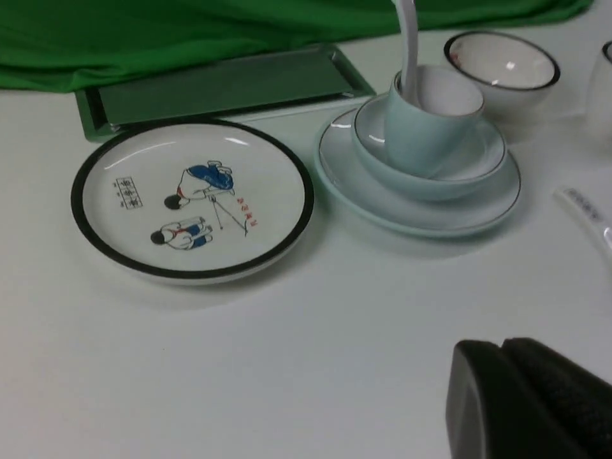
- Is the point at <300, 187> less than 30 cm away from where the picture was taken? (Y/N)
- N
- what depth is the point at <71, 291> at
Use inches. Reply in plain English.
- The camera is separated from the point at <71, 291> by 15.9 in.
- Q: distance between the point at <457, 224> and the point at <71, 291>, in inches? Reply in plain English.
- The direct distance between the point at <457, 224> and the point at <71, 291> works out to 12.1 in.
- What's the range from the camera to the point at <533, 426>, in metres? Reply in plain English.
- The camera is separated from the point at <533, 426> by 0.089 m.
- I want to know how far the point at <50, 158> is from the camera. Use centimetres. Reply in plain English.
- The range from the camera to the point at <50, 158> is 50.3 cm.
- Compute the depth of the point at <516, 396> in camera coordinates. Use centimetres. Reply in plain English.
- The estimated depth of the point at <516, 396> from the camera is 9.6 cm.
